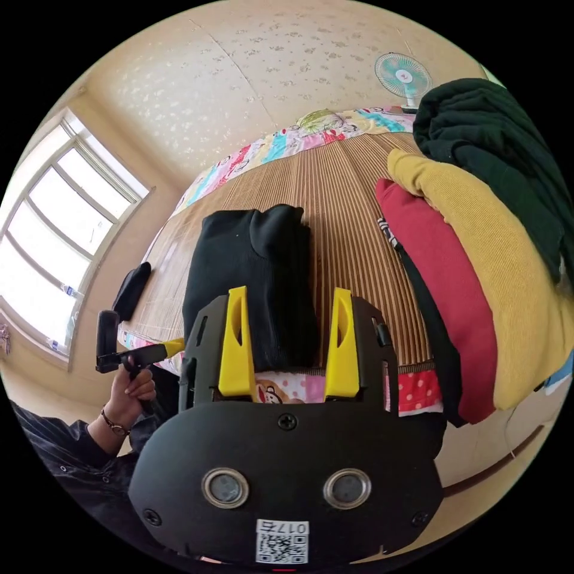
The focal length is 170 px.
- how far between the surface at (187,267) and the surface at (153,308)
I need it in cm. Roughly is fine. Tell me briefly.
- Around 22 cm.
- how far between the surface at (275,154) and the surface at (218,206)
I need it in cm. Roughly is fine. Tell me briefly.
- Around 44 cm.
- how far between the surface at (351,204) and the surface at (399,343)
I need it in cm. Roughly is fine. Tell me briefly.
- Around 29 cm.
